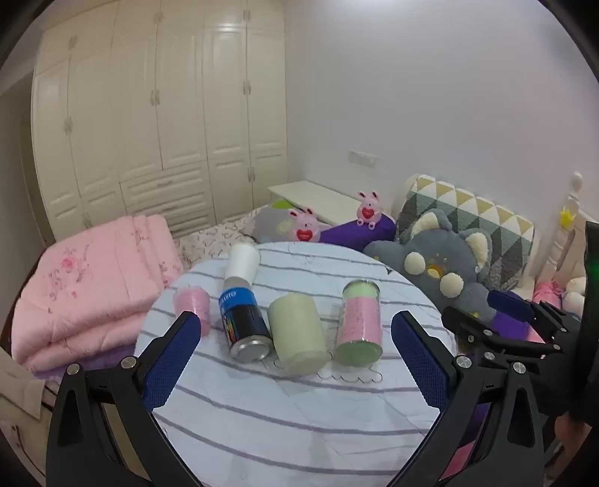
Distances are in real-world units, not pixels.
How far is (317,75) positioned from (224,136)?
3.047ft

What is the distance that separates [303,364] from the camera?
271mm

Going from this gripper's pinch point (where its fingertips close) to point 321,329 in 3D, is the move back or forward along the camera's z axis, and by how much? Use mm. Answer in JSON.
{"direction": "forward", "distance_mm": 183}

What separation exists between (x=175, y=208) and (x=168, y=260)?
3.308 feet

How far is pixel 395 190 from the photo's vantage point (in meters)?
1.280

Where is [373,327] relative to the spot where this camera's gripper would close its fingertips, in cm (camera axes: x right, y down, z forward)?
(11.0, 7.7, 16.0)

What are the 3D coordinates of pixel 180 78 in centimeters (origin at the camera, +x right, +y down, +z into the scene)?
(-89.9, -132.1, 129.6)

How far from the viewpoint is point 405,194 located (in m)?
1.019

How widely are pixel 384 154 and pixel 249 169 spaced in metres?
1.243

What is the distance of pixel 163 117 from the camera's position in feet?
4.566

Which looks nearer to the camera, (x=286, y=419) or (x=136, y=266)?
(x=286, y=419)

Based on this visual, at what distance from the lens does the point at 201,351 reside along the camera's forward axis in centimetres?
31.9

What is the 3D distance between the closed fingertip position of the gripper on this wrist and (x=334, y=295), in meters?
0.320

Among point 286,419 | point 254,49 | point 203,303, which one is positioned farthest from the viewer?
point 254,49

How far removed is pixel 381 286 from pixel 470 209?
2.307 feet

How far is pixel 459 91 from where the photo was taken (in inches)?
27.73

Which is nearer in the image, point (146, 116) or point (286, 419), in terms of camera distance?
point (286, 419)

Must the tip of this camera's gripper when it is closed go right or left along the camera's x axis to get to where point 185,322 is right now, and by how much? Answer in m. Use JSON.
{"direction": "left", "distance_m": 0.050}

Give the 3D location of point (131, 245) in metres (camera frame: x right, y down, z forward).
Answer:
(-0.805, -0.002, 0.938)

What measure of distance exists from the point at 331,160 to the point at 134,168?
157.3 cm

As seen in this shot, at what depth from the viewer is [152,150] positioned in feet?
4.816

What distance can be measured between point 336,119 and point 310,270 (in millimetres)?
1400

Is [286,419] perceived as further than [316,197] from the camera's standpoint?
No

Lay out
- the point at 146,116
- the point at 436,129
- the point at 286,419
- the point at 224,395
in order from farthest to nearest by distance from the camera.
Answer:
the point at 146,116, the point at 436,129, the point at 224,395, the point at 286,419

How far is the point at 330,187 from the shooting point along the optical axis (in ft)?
5.871

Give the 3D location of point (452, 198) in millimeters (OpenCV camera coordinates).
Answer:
(710, -214, 847)

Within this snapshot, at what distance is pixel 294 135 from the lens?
1947mm
